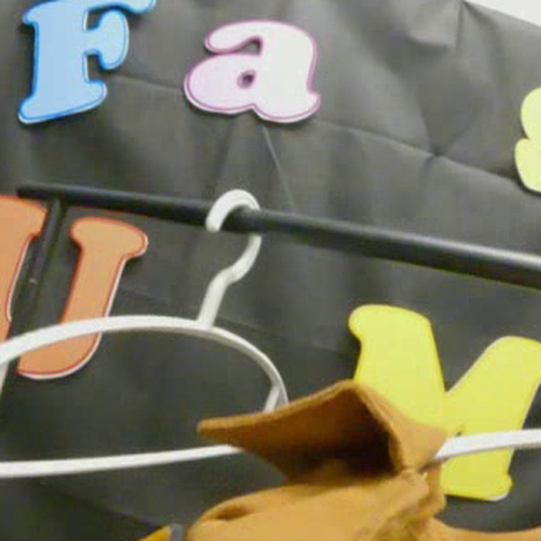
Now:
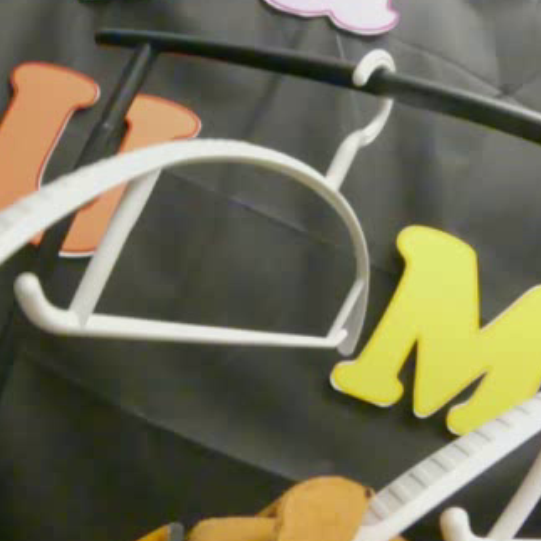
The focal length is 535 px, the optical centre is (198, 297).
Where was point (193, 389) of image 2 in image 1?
[176, 485]
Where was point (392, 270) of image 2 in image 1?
[349, 351]
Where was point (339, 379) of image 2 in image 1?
hidden
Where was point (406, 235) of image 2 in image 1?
[357, 315]
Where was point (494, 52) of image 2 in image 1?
[419, 113]
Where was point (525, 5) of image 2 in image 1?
[443, 56]
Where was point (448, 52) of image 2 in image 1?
[373, 124]
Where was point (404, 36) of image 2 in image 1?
[328, 115]
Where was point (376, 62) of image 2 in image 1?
[232, 203]
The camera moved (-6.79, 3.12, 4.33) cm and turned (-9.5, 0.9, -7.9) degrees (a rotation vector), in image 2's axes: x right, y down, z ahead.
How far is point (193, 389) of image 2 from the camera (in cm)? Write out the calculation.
Match in image 1: (176, 485)
Lens distortion: too large to triangulate
Estimated depth ≈ 71.3 cm
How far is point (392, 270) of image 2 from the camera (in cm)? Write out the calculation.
Match in image 1: (349, 351)
Lens distortion: too large to triangulate
Estimated depth ≈ 70.9 cm
